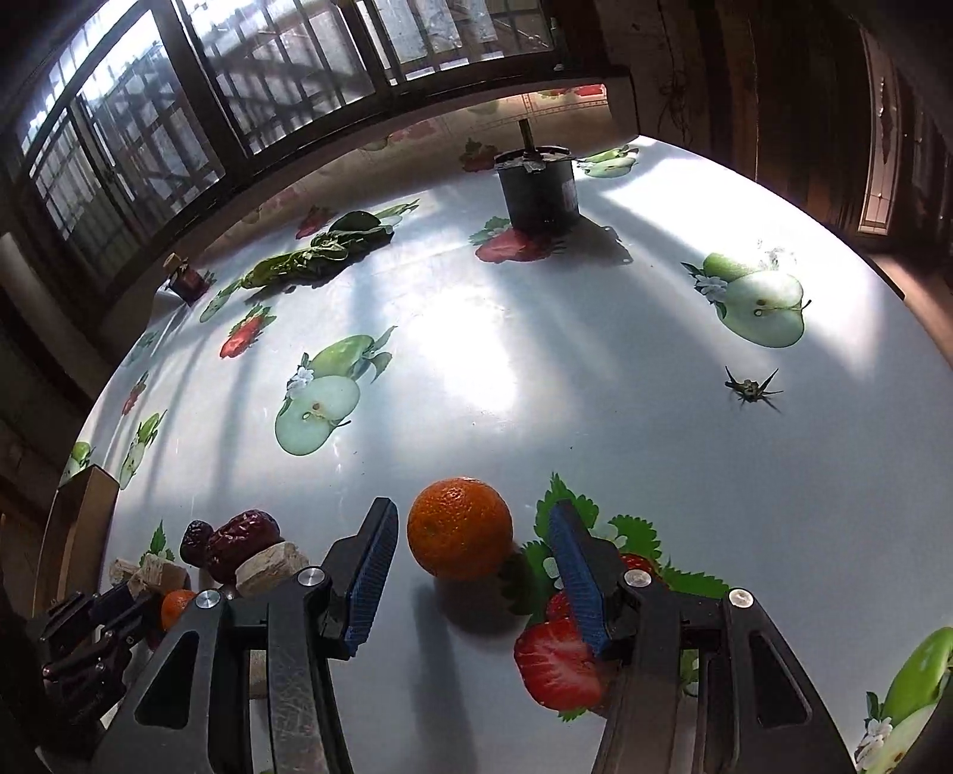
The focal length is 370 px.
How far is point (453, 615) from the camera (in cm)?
11.4
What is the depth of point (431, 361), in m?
0.195
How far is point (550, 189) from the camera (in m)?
0.223
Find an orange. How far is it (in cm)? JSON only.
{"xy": [458, 522], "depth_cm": 10.5}
